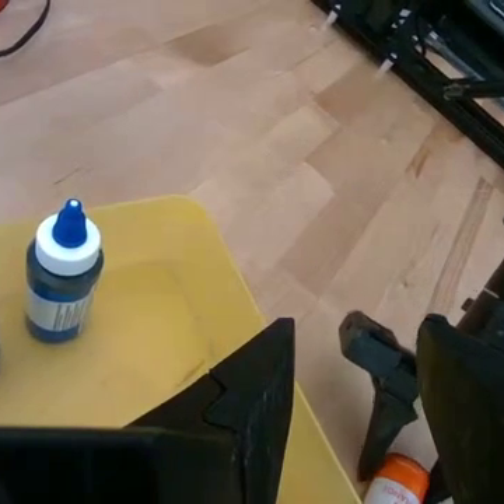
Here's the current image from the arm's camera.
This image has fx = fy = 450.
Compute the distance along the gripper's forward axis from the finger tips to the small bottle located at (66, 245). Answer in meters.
The small bottle located at (66, 245) is 0.098 meters ahead.
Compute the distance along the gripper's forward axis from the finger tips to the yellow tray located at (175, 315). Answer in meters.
The yellow tray located at (175, 315) is 0.189 meters ahead.
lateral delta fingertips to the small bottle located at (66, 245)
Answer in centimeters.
I'd say 11.7 centimeters left.
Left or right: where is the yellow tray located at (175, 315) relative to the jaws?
Easy: left.
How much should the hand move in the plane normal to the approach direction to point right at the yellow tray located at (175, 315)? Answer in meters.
To center the yellow tray located at (175, 315) on the tool axis, the gripper moves 0.098 meters left and 0.092 meters down.
